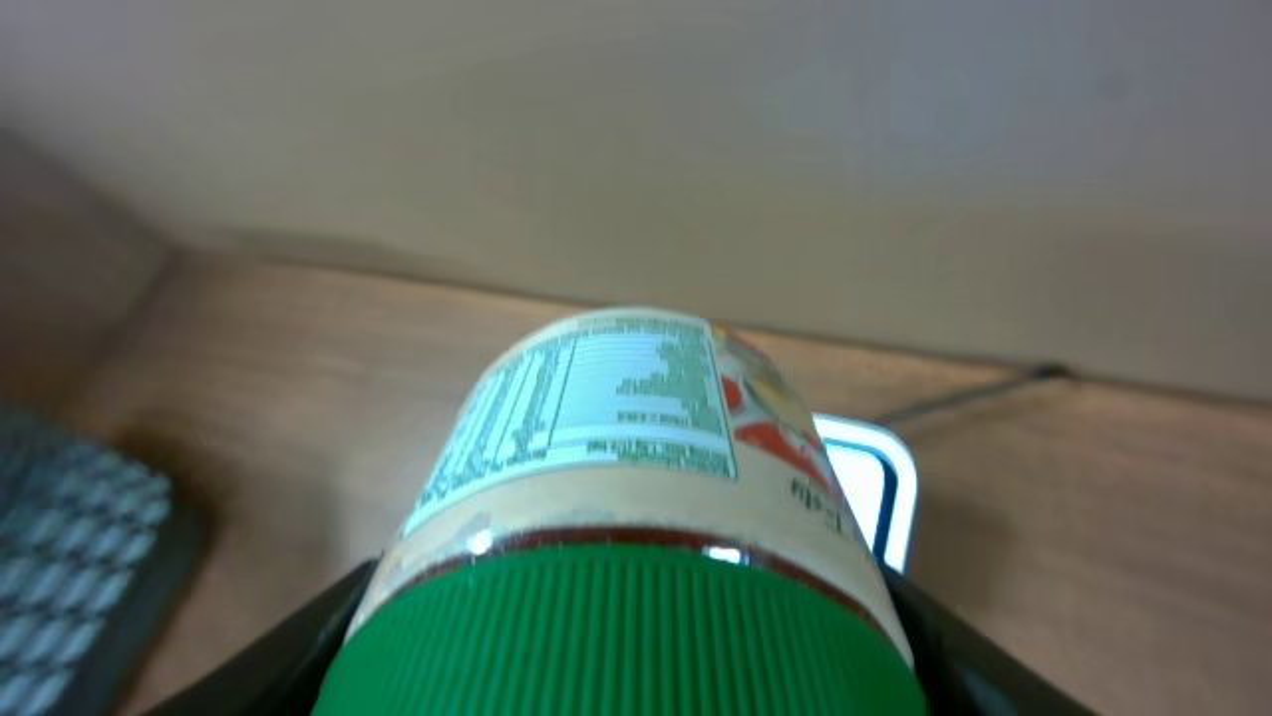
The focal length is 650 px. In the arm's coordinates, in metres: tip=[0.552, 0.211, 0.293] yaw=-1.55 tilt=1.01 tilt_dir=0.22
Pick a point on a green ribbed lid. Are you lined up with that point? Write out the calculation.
Green ribbed lid: pixel (571, 629)
Where the gripper would land, going straight down: (628, 592)
Gap right in the picture ≈ 0.008 m, ignoring height (the point only appears left of the landing spot because of the viewpoint)
Gap up in the picture ≈ -0.010 m
Picture right, in the arm's axes = (cos(yaw), sin(yaw)) = (cos(-1.55), sin(-1.55)) = (0.021, -1.000)
Picture up, in the arm's axes = (-sin(yaw), cos(yaw)) = (1.000, 0.021)
Move = gap right * picture right + gap up * picture up = 0.008 * (0.021, -1.000) + (-0.010) * (1.000, 0.021) = (-0.010, -0.008) m
Goal = tip + move = (0.552, 0.211) + (-0.010, -0.008) = (0.542, 0.203) m
Length of the move = sqrt((-0.010)^2 + (-0.008)^2) = 0.013 m
Lined up (within 0.02 m)? 0.013 < 0.02, so yes
